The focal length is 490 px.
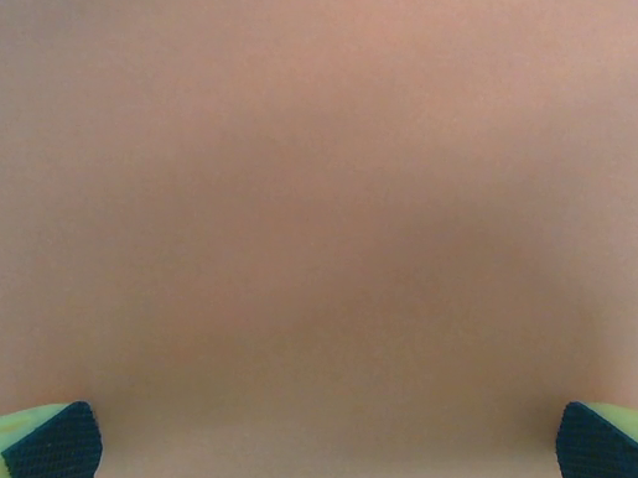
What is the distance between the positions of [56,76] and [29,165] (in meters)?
0.017

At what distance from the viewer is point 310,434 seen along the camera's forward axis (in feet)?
0.311

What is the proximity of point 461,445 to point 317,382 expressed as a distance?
0.032 meters

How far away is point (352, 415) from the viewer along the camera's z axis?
94 mm

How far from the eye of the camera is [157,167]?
3.42 inches

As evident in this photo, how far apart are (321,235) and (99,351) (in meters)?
0.048

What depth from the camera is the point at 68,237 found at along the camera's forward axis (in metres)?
0.089

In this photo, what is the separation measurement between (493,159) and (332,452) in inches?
2.52

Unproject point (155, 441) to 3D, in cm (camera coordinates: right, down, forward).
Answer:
(-3.2, 4.0, 9.5)

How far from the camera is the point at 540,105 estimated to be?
8.5cm

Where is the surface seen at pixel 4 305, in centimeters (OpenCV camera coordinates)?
(-5.9, 1.2, 9.0)

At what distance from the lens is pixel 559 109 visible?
8.6cm

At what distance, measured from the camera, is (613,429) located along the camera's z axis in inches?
2.99

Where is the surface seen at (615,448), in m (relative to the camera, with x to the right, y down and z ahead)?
(0.047, 0.033, 0.075)

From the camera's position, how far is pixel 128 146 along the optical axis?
86 mm

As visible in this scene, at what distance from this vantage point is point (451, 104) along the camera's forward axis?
8.5 centimetres

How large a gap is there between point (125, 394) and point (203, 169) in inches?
1.82

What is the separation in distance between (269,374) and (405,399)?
27mm
